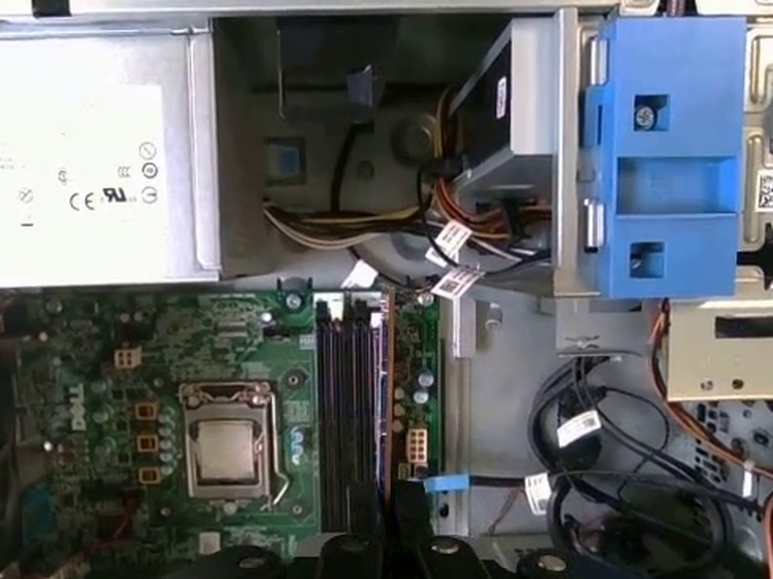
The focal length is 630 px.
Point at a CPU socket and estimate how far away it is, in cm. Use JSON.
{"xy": [230, 418], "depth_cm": 34.6}
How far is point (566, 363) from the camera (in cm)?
36.5
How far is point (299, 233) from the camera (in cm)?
33.1
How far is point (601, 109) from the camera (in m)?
0.190
